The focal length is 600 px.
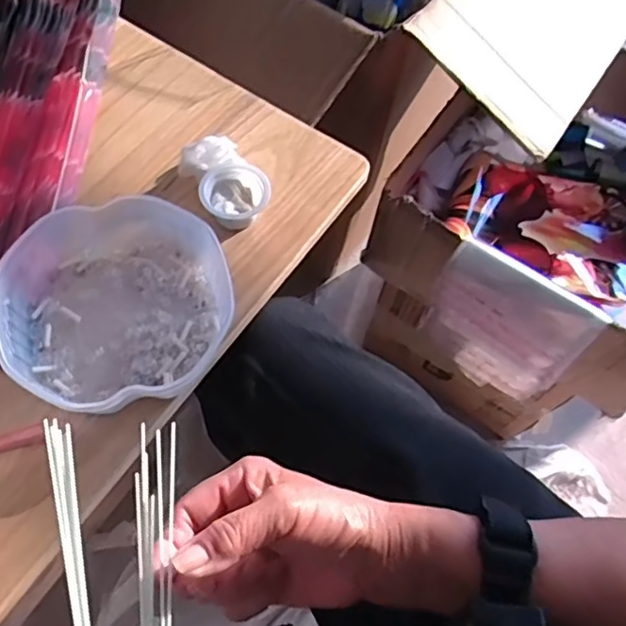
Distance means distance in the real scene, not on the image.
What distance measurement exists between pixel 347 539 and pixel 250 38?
1.797ft

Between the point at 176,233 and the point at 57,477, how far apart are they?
22.5 centimetres

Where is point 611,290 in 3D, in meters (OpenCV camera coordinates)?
(0.348, -0.026, 0.718)

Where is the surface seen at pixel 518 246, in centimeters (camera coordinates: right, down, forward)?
(25.9, -8.4, 77.0)

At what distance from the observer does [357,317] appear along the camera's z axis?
1.032m

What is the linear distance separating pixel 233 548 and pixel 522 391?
18.15 inches

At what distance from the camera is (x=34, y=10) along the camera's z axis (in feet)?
1.689

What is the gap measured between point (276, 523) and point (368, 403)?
0.163 meters

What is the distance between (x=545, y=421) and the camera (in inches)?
34.46

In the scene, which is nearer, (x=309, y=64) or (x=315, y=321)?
(x=315, y=321)

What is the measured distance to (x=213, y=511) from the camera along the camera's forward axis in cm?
31.7

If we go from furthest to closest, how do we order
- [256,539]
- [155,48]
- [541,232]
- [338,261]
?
[338,261] > [541,232] > [155,48] > [256,539]

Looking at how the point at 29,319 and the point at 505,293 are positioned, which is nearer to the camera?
the point at 29,319

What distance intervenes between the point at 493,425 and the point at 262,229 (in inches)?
24.27

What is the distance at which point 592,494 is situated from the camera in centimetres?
93.1

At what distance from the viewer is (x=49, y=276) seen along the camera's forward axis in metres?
0.450

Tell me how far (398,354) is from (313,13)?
0.508 m

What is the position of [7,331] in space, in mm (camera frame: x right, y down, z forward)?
(-204, 12, 395)

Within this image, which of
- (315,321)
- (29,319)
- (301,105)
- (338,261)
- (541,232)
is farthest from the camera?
(338,261)

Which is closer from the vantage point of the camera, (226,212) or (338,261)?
(226,212)

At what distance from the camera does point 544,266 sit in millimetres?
748

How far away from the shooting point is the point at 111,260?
0.465 metres

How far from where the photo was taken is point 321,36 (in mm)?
638
